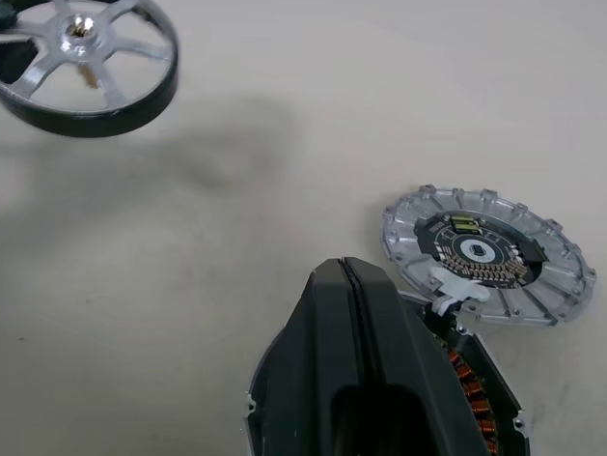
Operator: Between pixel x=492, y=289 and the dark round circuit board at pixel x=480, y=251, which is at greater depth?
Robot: the dark round circuit board at pixel x=480, y=251
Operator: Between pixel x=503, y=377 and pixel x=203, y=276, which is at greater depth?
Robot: pixel x=203, y=276
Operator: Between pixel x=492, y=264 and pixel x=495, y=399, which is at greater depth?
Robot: pixel x=492, y=264
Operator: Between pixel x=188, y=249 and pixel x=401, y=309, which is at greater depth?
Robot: pixel x=188, y=249
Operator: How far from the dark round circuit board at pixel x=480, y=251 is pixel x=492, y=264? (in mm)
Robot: roughly 8 millimetres
